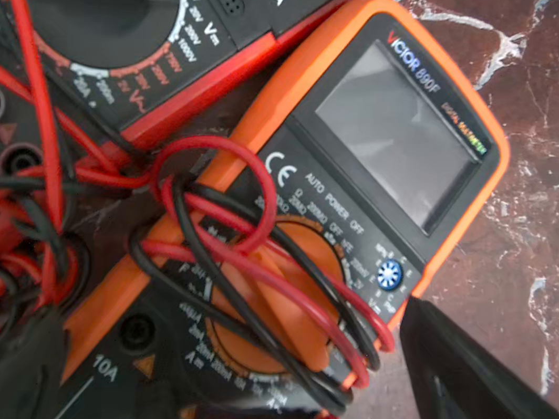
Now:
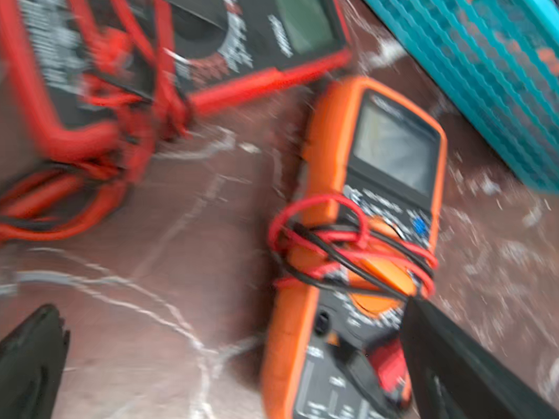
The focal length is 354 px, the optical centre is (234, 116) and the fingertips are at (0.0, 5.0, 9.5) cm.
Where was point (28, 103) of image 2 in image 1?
out of view
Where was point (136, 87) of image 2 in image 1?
[4, 170]
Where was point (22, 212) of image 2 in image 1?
out of view
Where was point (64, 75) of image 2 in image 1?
out of view
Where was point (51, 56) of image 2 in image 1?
out of view
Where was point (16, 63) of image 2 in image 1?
out of view
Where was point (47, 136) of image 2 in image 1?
out of view
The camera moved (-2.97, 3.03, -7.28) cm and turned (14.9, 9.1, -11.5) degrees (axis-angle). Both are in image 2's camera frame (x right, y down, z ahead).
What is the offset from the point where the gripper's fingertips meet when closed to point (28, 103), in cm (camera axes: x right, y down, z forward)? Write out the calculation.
In image 1: out of view, so can't triangulate
Depth by eye ≈ 14.0 cm
Right of the camera = (x - centre x) · depth / focal length = (28 - 234) · 14.0 / 354 = -8.1 cm
Down from the camera = (y - centre y) · depth / focal length = (103 - 116) · 14.0 / 354 = -0.5 cm
From the fingertips = (right, down, depth) - fingertips = (-8.1, -0.5, 14.0) - (0.0, 5.0, 9.5) = (-8.1, -5.5, 4.5) cm
If I closed now, would that point be between the fingertips? no
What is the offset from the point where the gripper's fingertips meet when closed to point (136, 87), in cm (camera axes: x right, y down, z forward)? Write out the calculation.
In image 1: (4, 170)
Lens distortion: small
Corrected for the turn = (4, 170) rotated by (-14.9, -9.1, 11.5) degrees = (-123, 219)
Shift in x = -123 - 136 = -259 px
Pixels from centre = -123 - 234 = -357 px
Depth = (focal length · move right - pixels from centre · move ahead) / shift = (354 · (-2.97) - (-357) · (-7.28)) / (-259) = (-1051.38 - 2598.96) / (-259) = -3650.34 / (-259) = 14.1 cm
Right of the camera = (x - centre x) · depth / focal length = (136 - 234) · 14.1 / 354 = -3.9 cm
Down from the camera = (y - centre y) · depth / focal length = (87 - 116) · 14.1 / 354 = -1.2 cm
From the fingertips = (right, down, depth) - fingertips = (-3.9, -1.2, 14.1) - (0.0, 5.0, 9.5) = (-3.9, -6.2, 4.6) cm
If I closed now, would that point be between the fingertips? no
